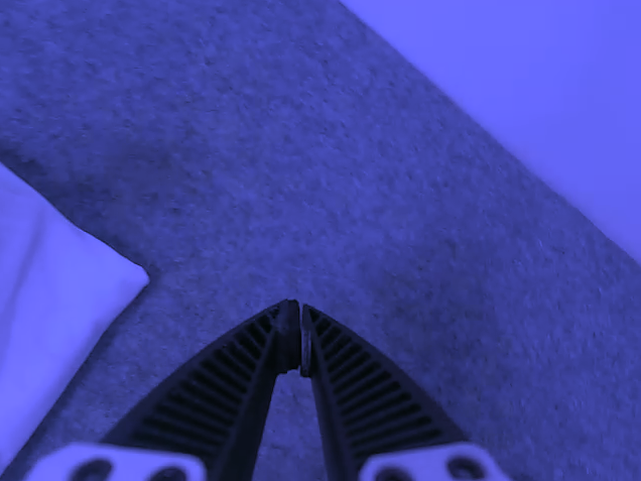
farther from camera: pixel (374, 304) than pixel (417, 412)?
yes
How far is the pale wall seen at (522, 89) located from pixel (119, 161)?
approximately 26.7 centimetres
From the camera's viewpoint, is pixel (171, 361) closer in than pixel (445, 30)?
yes
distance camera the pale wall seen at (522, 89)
approximately 31.3 centimetres
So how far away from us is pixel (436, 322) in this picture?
approximately 30.6 centimetres
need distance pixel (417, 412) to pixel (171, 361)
approximately 19.8 centimetres
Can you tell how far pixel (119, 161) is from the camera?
approximately 26.9 centimetres
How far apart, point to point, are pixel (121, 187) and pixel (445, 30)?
approximately 23.4 centimetres
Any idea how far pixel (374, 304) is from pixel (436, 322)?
approximately 4.6 centimetres
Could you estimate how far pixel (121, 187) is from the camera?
approximately 26.7 centimetres
